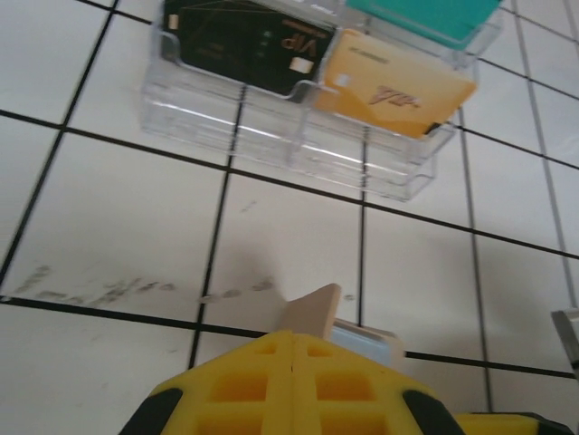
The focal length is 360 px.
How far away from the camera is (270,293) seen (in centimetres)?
21.7

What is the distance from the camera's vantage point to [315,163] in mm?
259

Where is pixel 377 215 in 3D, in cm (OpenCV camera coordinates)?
(6.6, -0.3, 26.1)

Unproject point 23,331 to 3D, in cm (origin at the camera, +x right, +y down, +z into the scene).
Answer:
(-12.8, 5.4, 17.1)

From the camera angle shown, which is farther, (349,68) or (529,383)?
(529,383)

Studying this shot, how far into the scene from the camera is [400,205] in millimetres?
271

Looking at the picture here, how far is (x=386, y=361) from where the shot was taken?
8.08 inches

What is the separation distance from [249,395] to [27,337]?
15.5 centimetres

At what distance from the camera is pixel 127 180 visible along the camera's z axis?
21.1 cm

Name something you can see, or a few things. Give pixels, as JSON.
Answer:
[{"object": "clear tray", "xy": [271, 136]}]

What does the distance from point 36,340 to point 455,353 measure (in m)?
0.250

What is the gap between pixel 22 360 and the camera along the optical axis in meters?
0.167

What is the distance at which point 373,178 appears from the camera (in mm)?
271

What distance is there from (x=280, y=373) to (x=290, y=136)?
0.210m

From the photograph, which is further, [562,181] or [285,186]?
[562,181]

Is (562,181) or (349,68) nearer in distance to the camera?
(349,68)

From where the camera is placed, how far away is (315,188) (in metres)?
0.252
